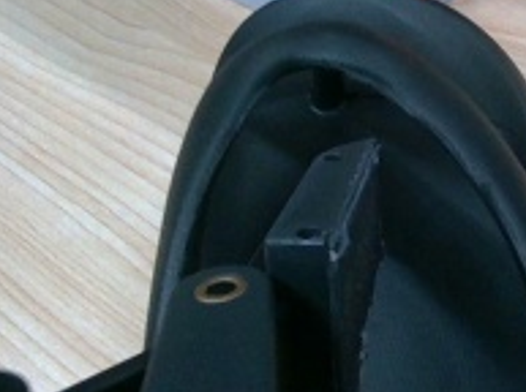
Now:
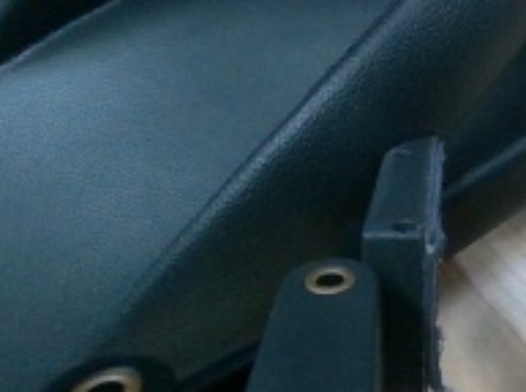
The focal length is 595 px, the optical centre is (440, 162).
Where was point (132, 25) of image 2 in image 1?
out of view
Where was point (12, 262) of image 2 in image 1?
out of view
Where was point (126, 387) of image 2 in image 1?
on the gripper
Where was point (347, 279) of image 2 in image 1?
on the gripper
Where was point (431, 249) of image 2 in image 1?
on the gripper
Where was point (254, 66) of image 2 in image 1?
out of view
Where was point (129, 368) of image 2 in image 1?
on the gripper
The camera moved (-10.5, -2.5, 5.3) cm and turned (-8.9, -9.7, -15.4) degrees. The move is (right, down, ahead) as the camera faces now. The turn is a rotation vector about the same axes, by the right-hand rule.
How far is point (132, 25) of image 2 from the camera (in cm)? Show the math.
In image 1: out of view, so can't triangulate
Depth by eye ≈ 17.1 cm
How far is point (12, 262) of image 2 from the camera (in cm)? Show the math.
In image 1: out of view, so can't triangulate
Depth by eye ≈ 12.3 cm
